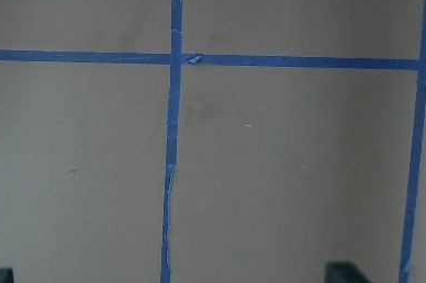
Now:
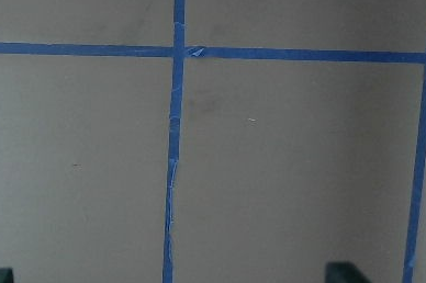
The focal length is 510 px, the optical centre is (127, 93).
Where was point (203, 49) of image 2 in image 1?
[200, 57]
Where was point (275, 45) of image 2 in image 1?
[270, 52]
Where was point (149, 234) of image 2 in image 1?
[147, 239]
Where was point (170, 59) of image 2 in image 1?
[168, 66]
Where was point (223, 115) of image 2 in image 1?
[220, 121]
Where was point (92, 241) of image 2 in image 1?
[91, 247]
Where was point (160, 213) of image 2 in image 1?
[158, 218]
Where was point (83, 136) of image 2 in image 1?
[82, 142]
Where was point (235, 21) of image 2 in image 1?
[231, 28]
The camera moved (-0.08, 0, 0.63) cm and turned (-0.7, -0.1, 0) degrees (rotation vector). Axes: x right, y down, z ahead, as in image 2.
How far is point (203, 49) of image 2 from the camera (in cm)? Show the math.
Same point in image 1: (200, 57)
Lens distortion: small
Without the rotation = (200, 57) rotated by (0.7, 0.1, 0) degrees = (201, 51)
Shift in x = 201 - 203 = -2 px, too small to triangulate
Depth: about 47.7 cm
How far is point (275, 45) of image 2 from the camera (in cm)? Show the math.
Same point in image 1: (270, 52)
Lens distortion: small
Without the rotation = (270, 52) rotated by (0.7, 0.1, 0) degrees = (271, 46)
Shift in x = 271 - 275 = -4 px, too small to triangulate
Depth: about 47.8 cm
